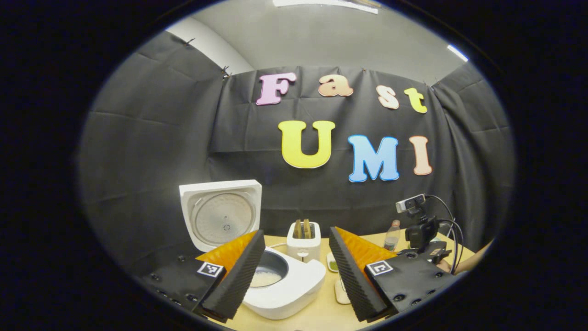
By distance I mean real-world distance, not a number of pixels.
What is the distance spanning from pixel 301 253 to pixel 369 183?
2.191 feet

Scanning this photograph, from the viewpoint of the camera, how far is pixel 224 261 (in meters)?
0.077

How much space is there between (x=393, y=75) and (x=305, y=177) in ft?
4.327

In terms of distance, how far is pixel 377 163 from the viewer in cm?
87.6

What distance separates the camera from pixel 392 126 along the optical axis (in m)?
0.859

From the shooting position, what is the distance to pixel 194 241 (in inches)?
12.09

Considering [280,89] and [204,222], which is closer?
[204,222]

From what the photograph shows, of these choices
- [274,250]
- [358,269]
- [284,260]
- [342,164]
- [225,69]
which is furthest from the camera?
[225,69]

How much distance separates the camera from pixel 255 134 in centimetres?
97.3

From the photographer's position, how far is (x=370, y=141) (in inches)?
35.03

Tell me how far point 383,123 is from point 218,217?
113.3 centimetres

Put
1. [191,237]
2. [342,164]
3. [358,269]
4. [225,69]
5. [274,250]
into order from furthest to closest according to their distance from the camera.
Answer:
[225,69], [342,164], [274,250], [191,237], [358,269]

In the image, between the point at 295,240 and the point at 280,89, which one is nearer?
the point at 295,240

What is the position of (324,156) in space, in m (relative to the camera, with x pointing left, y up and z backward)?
(-0.196, 0.089, -0.925)

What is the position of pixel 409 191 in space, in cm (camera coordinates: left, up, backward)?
(-84.0, -18.9, -82.0)

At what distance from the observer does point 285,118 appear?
37.93 inches

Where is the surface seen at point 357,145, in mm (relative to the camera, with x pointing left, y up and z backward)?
(-418, 171, -900)

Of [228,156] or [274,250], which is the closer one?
[274,250]

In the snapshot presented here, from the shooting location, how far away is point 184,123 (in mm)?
724

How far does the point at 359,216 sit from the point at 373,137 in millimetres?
625

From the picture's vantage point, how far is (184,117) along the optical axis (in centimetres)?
71.5

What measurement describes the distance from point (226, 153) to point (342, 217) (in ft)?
3.131

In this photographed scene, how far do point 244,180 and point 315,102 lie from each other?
824mm
